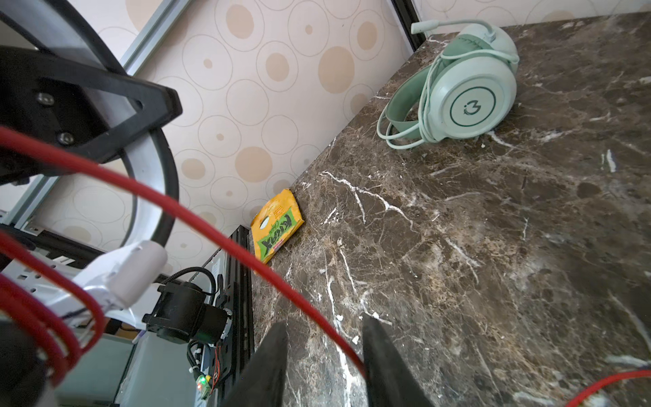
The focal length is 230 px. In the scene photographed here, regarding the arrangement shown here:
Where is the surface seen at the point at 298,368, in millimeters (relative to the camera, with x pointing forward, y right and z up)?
(329, -38, -227)

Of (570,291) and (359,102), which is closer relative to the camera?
(570,291)

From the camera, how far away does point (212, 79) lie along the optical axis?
54.2cm

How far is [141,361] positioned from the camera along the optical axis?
68.6 centimetres

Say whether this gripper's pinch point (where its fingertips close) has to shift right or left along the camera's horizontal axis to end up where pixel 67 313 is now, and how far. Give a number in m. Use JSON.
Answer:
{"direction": "left", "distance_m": 0.112}

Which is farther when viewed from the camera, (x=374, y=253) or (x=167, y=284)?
(x=167, y=284)

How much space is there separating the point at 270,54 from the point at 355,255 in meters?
0.491

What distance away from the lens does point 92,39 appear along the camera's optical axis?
133 millimetres

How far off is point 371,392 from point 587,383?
0.686 feet

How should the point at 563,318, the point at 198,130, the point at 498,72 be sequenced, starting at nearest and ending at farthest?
the point at 563,318
the point at 498,72
the point at 198,130

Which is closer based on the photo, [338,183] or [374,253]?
[374,253]

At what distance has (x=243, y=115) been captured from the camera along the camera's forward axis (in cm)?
59.9

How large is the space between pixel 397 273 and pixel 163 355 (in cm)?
68.4

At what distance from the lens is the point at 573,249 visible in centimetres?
20.8

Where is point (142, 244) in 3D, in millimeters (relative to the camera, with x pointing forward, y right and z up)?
(121, -97, -22)

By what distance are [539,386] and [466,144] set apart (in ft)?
0.893

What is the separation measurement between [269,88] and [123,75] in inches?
19.13

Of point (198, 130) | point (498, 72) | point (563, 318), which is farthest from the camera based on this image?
point (198, 130)

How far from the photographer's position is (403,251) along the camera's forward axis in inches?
12.47

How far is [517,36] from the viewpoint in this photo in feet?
1.268

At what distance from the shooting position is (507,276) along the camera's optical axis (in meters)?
0.229

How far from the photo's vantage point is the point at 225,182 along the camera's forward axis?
66.6cm

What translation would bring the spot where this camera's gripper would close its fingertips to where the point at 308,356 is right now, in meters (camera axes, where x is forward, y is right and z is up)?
(0.233, -0.022, -0.159)

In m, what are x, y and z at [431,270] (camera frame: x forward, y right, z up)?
(0.280, 0.131, -0.080)

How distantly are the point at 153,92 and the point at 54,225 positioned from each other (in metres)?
0.744

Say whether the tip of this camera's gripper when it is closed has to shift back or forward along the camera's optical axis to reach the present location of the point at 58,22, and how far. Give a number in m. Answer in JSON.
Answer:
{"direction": "forward", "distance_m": 0.029}

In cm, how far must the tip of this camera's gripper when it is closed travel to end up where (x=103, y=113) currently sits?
18.6
